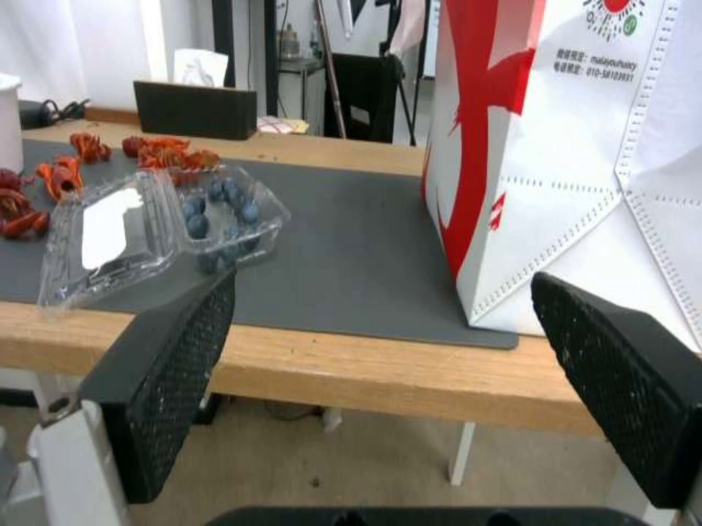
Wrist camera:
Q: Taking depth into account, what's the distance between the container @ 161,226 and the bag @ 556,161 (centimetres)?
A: approximately 33.9 centimetres
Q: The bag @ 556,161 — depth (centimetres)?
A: approximately 23.7 centimetres
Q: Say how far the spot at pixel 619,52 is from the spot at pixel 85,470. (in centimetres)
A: approximately 28.9 centimetres
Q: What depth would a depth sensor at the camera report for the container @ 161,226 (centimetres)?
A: approximately 34.3 centimetres
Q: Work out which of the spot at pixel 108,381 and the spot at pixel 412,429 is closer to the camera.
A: the spot at pixel 108,381
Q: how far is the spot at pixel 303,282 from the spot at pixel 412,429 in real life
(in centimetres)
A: approximately 104.0 centimetres
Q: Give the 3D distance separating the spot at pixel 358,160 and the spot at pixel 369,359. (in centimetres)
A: approximately 48.7 centimetres
